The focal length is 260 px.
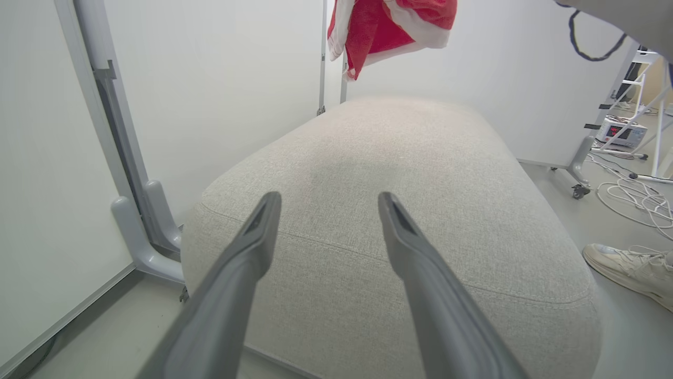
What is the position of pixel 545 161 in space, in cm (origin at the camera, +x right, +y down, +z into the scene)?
(105.8, -10.2, 126.9)

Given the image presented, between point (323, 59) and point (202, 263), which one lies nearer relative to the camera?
point (202, 263)

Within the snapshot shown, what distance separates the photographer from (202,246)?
0.348 metres

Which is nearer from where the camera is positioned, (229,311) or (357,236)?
(229,311)

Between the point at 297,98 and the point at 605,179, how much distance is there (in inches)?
68.59

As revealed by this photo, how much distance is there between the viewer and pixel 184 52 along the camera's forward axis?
59.6 centimetres

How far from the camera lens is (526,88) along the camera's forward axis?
44.29 inches

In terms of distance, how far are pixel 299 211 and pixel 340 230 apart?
0.062 m

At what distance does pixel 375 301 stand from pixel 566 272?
203 millimetres

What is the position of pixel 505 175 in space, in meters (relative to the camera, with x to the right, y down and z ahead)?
(0.279, -0.010, 0.420)

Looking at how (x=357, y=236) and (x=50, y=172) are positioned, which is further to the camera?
(x=50, y=172)

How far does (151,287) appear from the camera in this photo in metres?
0.605

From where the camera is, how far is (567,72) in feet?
3.453

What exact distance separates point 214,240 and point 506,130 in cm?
137.6

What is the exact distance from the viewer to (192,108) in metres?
0.654

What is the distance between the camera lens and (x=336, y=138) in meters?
0.524

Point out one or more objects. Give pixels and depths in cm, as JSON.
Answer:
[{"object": "small electronic instrument", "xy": [620, 131], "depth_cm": 193.0}]

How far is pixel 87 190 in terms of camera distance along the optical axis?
0.457 m
